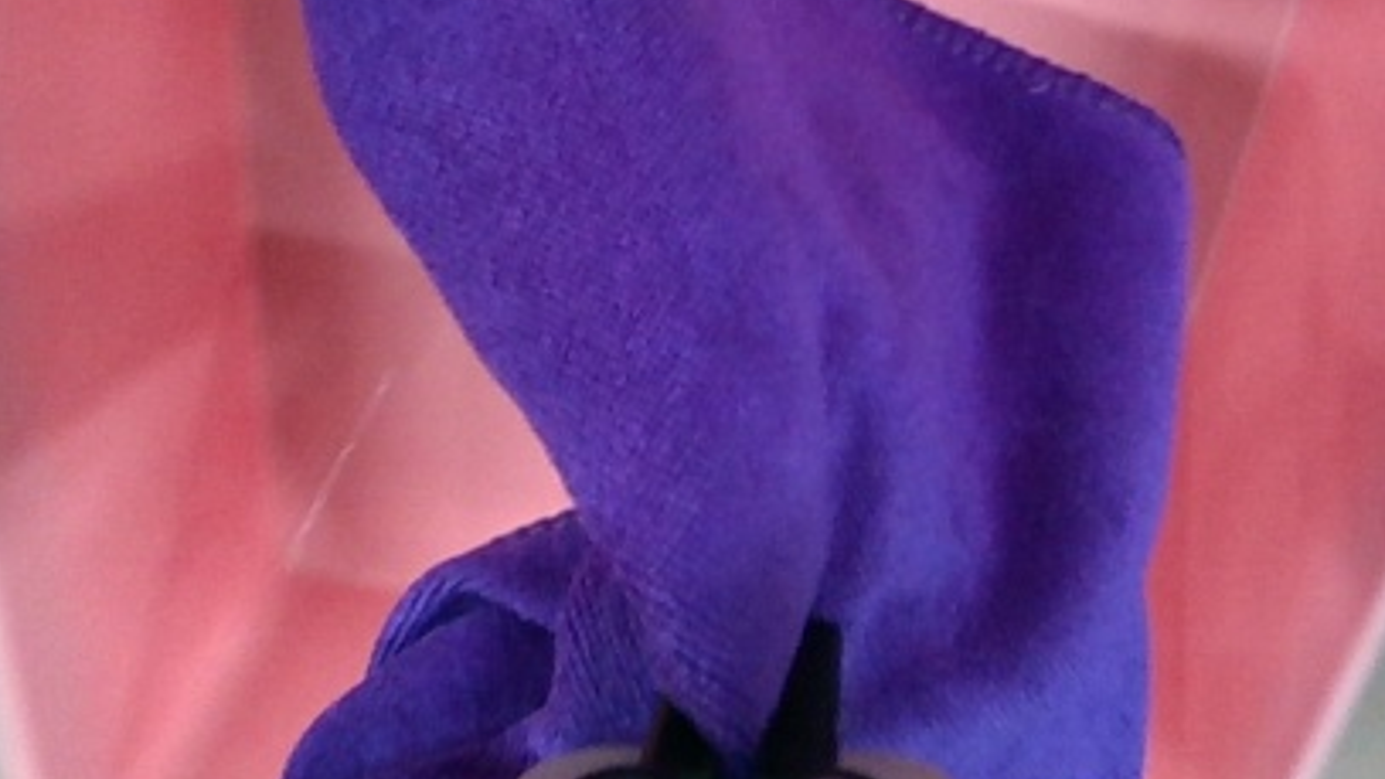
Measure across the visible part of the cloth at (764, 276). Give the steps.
True size ≈ 10.4 cm
Edge pixels: (431, 271), (1183, 283)
Size in pixels = √((1183 - 431)² + (283 - 271)²) = 752 px
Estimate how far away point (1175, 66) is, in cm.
28.1
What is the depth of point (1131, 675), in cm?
18.0
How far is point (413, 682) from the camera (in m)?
0.18
